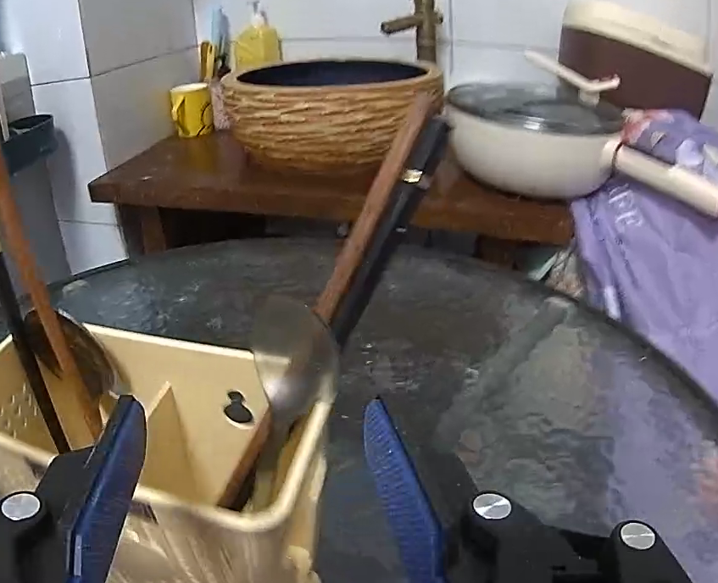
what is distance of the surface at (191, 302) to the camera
Approximately 50.4 centimetres.
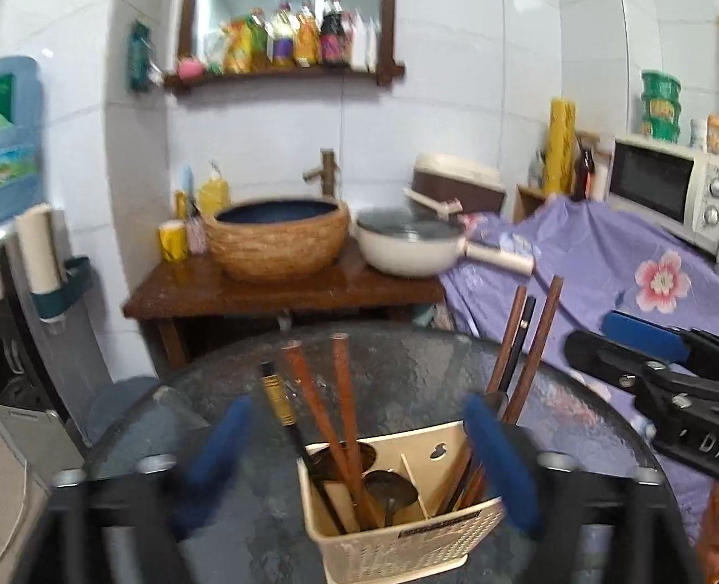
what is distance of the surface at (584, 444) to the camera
Approximately 36.3 centimetres.
